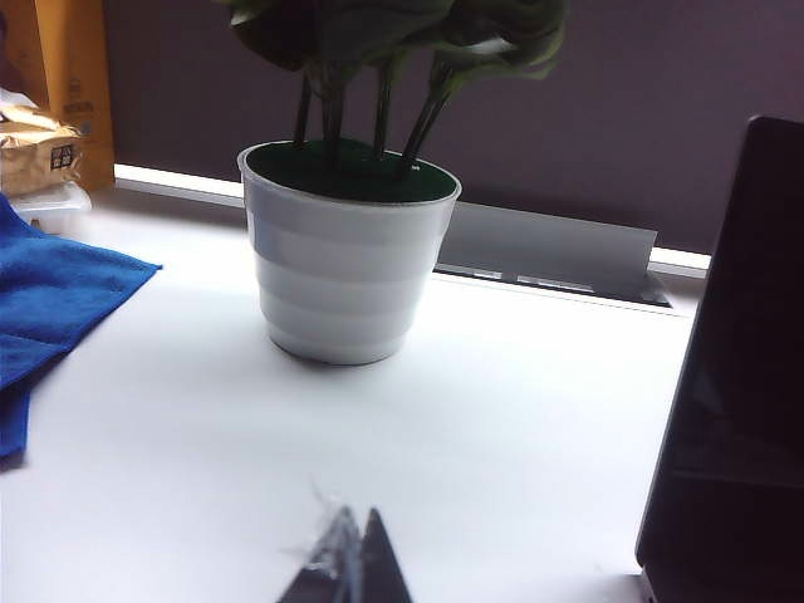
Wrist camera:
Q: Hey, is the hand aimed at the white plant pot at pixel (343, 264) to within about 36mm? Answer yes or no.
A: no
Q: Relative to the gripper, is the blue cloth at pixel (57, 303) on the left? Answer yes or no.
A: yes
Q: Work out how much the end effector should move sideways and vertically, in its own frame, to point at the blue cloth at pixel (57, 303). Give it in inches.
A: left 10.2in, down 5.1in
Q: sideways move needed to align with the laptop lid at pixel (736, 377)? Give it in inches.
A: right 5.6in
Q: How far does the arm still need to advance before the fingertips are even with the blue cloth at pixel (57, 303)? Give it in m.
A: 0.307m
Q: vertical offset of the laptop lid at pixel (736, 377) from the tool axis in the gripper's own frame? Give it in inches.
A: down 2.4in
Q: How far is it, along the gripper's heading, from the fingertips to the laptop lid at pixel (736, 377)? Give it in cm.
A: 12.8cm
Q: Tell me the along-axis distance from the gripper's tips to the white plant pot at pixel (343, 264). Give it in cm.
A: 26.8cm
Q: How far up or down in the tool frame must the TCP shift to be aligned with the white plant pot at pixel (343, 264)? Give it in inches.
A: down 3.0in
